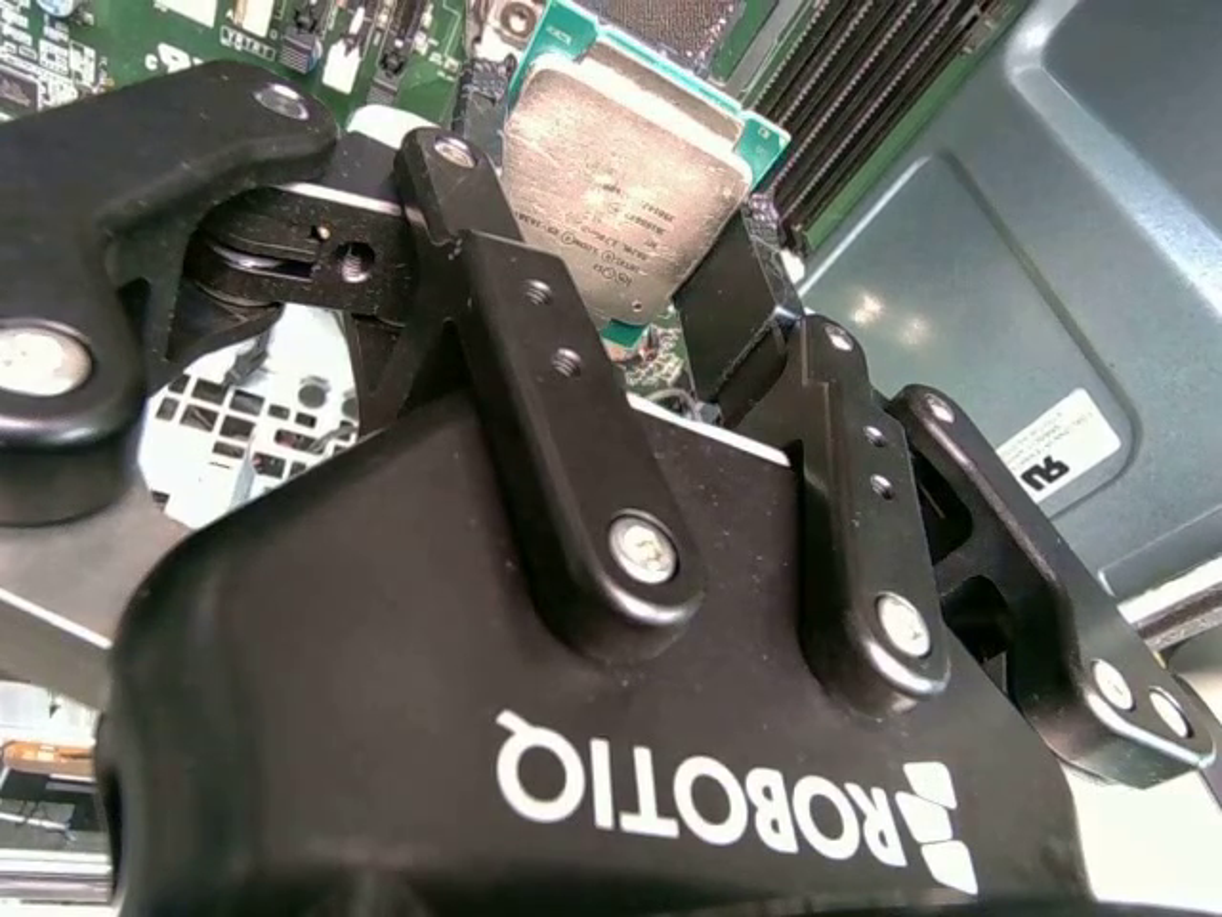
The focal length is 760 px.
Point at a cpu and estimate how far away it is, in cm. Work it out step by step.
Pixel: (623, 153)
Edge pixels: (507, 113), (714, 243)
Size in the image = sqrt((714 - 507)**2 + (243 - 113)**2) = 244 px
True size ~ 4.8 cm
Distance = focal length * true size / size in the image = 760 * 4.8 / 244 = 15.0 cm
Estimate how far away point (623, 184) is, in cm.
14.8
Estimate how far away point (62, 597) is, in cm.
6.2
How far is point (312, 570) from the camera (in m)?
0.062
